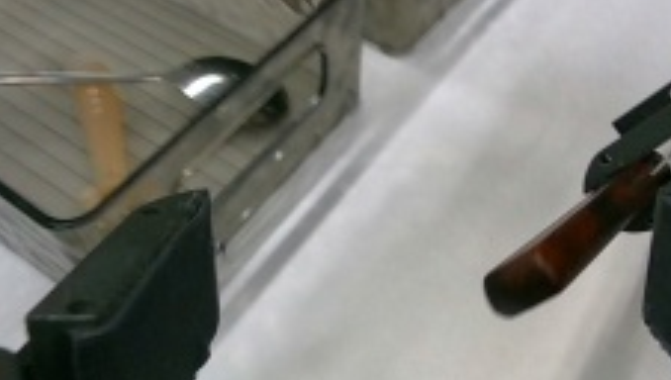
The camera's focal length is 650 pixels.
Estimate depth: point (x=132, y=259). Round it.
approx. 3 inches
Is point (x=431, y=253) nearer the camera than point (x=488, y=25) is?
yes
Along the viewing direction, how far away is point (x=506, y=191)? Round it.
approx. 11 inches
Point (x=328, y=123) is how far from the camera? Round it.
approx. 11 inches
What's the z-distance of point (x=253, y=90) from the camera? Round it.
approx. 9 inches
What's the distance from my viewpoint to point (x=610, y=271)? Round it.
approx. 10 inches
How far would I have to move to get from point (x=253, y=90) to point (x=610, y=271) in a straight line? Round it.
approx. 6 inches
